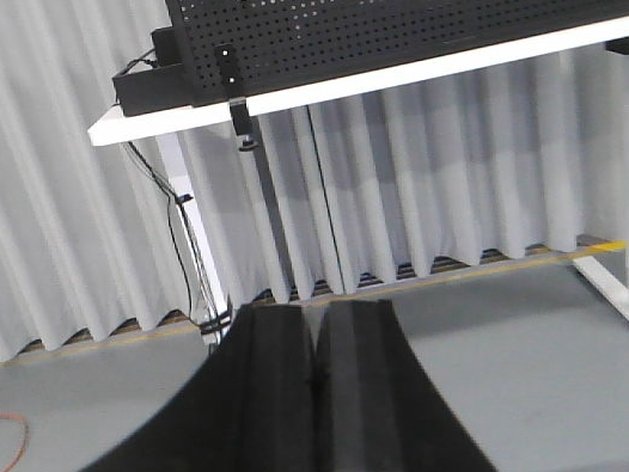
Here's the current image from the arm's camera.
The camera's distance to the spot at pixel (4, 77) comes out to 163.7 cm.
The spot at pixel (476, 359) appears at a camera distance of 157.3 cm.
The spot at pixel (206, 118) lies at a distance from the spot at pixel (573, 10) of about 64.3 cm.
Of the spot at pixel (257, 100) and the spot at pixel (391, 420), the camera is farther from the spot at pixel (257, 100).
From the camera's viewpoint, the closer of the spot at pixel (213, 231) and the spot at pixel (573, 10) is the spot at pixel (573, 10).
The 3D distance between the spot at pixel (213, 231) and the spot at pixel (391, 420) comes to 178.1 cm.
